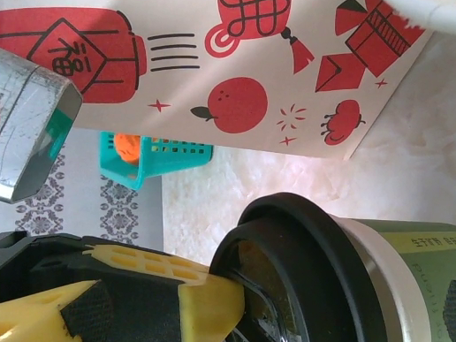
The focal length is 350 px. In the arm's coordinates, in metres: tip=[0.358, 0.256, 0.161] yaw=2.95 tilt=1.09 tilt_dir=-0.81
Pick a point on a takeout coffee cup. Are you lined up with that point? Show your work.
Takeout coffee cup: pixel (345, 293)
Where the gripper would land, going straight down: (337, 287)
Gap right in the image ≈ 0.003 m
Gap up in the image ≈ -0.001 m
Image right, in the arm's axes = (cos(yaw), sin(yaw)) = (cos(2.95), sin(2.95)) = (-0.982, 0.190)
Image up, in the arm's axes = (-sin(yaw), cos(yaw)) = (-0.190, -0.982)
Move = gap right · image right + gap up · image up = 0.003 · (-0.982, 0.190) + (-0.001) · (-0.190, -0.982) = (-0.003, 0.002) m
New position = tip + move = (0.358, 0.256) + (-0.003, 0.002) = (0.355, 0.258) m
Length of the move = √((-0.003)² + 0.002²) = 0.004 m
Lined up (within 0.02 m)? 0.004 < 0.02, so yes
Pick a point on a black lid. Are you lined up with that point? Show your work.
Black lid: pixel (313, 320)
Where the gripper would land, going straight down: (337, 287)
Gap right in the image ≈ 0.000 m
Gap up in the image ≈ -0.008 m
Image right, in the arm's axes = (cos(yaw), sin(yaw)) = (cos(2.95), sin(2.95)) = (-0.982, 0.190)
Image up, in the arm's axes = (-sin(yaw), cos(yaw)) = (-0.190, -0.982)
Move = gap right · image right + gap up · image up = 0.000 · (-0.982, 0.190) + (-0.008) · (-0.190, -0.982) = (0.002, 0.008) m
New position = tip + move = (0.358, 0.256) + (0.002, 0.008) = (0.360, 0.264) m
Length of the move = √(0.002² + 0.008²) = 0.008 m
Lined up (within 0.02 m)? 0.008 < 0.02, so yes
